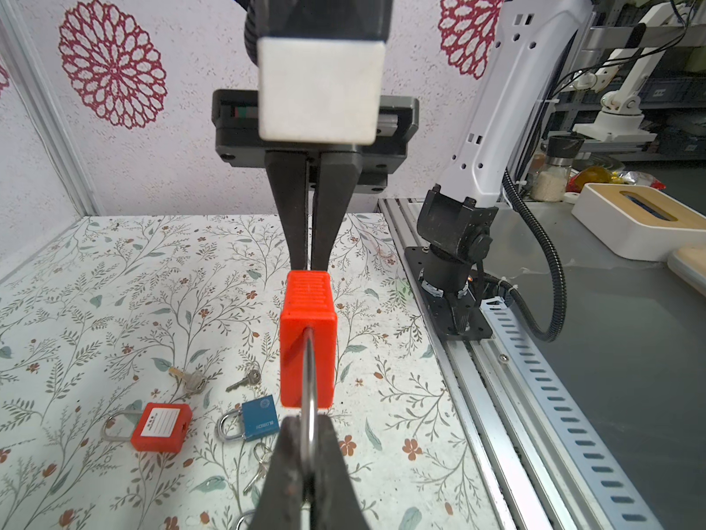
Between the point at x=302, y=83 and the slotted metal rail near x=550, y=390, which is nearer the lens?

The point at x=302, y=83

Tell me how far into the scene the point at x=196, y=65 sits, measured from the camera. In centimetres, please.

55 centimetres

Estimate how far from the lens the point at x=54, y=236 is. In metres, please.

0.54 metres

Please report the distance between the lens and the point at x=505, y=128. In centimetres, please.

35 centimetres

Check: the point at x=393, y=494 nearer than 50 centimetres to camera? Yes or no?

Yes

